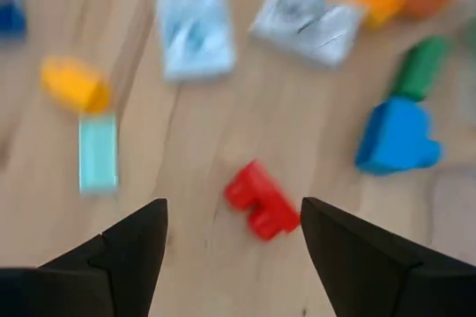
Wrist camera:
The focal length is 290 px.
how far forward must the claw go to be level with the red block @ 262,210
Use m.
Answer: about 0.109 m
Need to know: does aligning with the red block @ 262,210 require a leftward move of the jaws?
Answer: no
